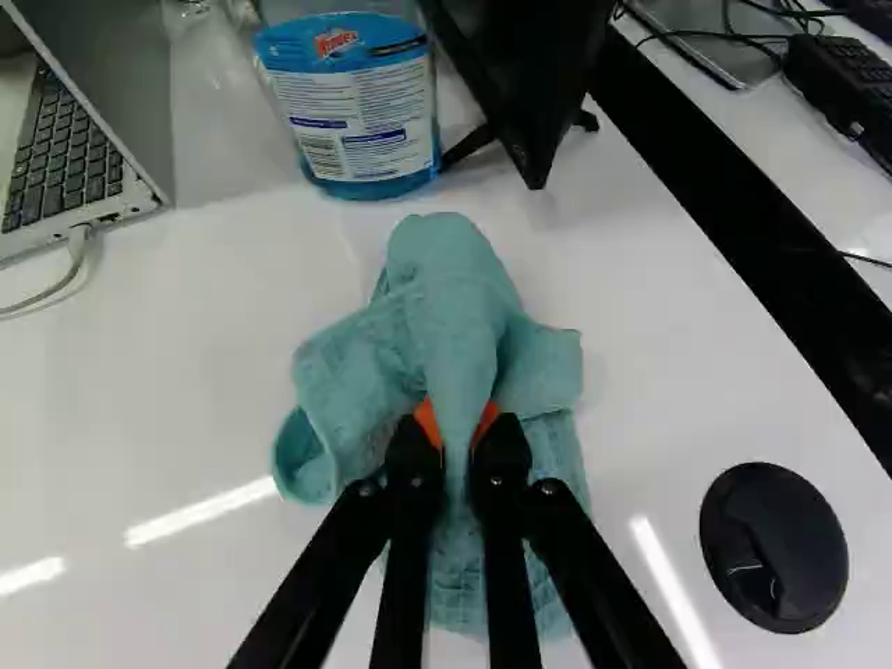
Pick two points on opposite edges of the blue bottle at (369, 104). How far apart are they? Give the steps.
Actual size ≈ 9.5 cm
Edge pixels: (285, 113), (434, 98)
Apparent size = √((434 − 285)² + (113 − 98)²) = 150 px
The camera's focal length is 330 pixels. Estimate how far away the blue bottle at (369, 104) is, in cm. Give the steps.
Distance from the camera = focal length × actual size / apparent size = 330 × 9.5 / 150 = 20.9 cm
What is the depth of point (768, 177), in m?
0.280
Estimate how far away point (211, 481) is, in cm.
19.5
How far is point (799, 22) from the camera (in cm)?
34.6
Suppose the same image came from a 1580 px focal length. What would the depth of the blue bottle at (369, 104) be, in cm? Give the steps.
Distance from the camera = focal length × actual size / apparent size = 1580 × 9.5 / 150 = 100.1 cm
